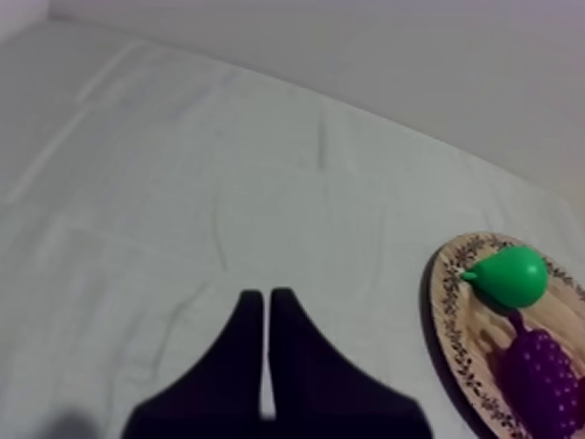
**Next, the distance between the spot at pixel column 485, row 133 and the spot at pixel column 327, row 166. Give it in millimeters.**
Roughly 321mm.

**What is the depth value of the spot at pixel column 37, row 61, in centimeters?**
Roughly 51.0cm.

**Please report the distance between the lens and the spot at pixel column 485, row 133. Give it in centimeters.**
Roughly 67.7cm.

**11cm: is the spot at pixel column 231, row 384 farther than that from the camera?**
No.

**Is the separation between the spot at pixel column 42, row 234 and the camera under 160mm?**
No.

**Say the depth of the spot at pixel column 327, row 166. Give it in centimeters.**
Roughly 52.6cm.

